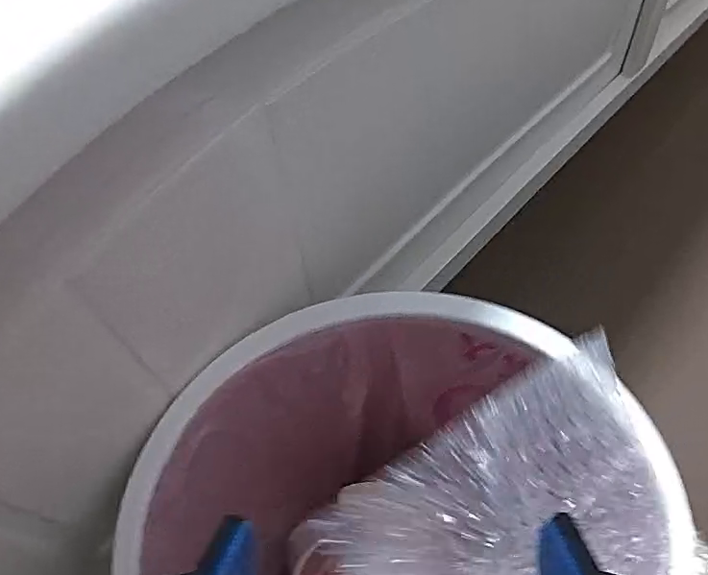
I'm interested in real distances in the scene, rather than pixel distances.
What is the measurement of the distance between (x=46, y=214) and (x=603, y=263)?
0.570m

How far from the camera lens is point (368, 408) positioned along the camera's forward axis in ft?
1.108

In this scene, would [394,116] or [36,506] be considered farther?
[394,116]

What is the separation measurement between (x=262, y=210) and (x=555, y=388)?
14.9 cm

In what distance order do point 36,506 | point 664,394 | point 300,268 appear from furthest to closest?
point 664,394
point 300,268
point 36,506

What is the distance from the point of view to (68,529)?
247 millimetres

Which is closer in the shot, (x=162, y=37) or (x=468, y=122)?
(x=162, y=37)

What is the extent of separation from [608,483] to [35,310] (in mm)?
237

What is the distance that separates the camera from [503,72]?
33.7cm

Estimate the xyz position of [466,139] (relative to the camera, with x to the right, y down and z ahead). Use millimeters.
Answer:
(68, -94, 359)

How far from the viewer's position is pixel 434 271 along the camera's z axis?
41.3cm

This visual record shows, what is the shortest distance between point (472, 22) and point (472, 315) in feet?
0.481

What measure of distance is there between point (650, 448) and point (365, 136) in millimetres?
192

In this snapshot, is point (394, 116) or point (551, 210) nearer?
point (394, 116)

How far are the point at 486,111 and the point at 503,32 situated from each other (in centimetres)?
6.1

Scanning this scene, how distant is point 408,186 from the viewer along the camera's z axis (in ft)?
1.109

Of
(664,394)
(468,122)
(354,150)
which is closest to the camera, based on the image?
(354,150)

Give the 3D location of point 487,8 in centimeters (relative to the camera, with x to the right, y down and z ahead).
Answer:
(6.4, -14.5, 27.3)

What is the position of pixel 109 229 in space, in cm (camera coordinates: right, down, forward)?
(-7.8, -2.0, 17.9)

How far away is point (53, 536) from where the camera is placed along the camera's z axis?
23.8cm

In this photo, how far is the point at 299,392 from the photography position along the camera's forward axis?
300 mm

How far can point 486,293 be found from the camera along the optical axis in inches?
23.21

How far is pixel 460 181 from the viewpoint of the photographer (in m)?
0.397
